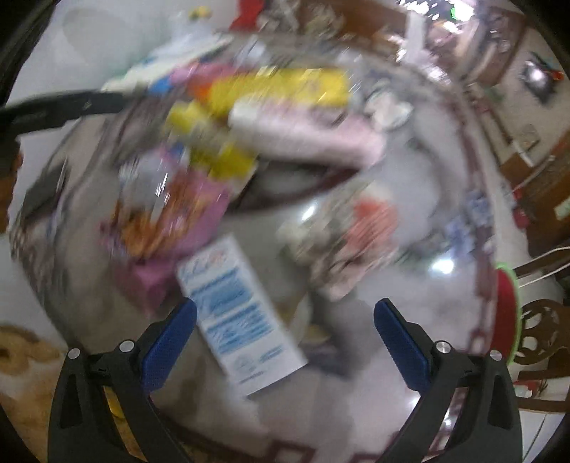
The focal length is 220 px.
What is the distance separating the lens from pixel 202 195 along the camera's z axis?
15.0 cm

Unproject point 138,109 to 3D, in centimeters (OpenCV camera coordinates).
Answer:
(-26.8, -23.9, 27.9)

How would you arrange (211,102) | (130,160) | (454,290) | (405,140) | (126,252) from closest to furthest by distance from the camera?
(126,252)
(211,102)
(454,290)
(130,160)
(405,140)

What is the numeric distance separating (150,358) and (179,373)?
4.90 inches

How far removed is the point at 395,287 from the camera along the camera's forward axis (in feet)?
0.62

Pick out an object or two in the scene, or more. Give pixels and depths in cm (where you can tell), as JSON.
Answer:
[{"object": "green-rimmed red bin", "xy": [505, 303]}, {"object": "pink snack bag", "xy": [171, 221], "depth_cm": 14.6}, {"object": "white-and-blue packet", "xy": [238, 313]}]

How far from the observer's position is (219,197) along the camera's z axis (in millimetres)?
151

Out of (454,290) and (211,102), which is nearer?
(211,102)

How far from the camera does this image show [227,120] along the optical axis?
0.580 ft

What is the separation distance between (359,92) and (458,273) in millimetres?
284

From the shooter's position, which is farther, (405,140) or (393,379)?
(405,140)

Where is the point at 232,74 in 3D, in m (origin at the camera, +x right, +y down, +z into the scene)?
(-0.081, -0.252, 0.257)

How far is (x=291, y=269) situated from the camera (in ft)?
0.63

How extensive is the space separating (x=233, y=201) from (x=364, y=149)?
15.0 cm

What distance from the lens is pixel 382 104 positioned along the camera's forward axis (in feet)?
0.79

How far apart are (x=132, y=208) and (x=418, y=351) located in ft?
0.67

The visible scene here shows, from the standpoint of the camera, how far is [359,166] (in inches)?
9.43

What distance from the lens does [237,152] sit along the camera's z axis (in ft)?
0.61
